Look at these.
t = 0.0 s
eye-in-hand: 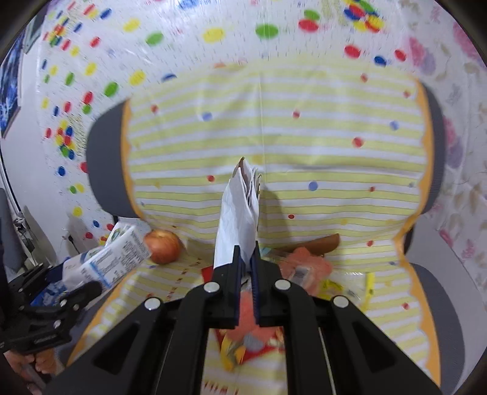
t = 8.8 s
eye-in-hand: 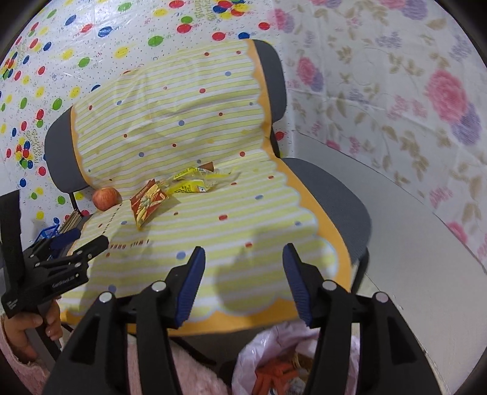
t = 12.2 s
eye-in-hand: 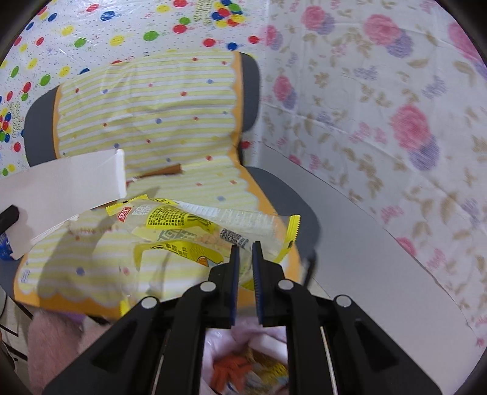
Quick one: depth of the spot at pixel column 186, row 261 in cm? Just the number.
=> 25.1
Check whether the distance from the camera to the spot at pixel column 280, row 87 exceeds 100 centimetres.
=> No
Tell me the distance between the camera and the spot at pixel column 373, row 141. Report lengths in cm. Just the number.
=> 38.1
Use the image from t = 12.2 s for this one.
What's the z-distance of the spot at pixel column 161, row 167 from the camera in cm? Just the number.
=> 50.3
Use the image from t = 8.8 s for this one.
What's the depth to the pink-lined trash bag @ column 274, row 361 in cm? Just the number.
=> 33.4
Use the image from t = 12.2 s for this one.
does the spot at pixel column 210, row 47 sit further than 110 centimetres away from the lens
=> No
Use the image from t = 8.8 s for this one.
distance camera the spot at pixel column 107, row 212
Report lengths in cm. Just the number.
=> 42.9
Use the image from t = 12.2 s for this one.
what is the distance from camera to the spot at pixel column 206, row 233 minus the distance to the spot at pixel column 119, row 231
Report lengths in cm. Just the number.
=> -14.4
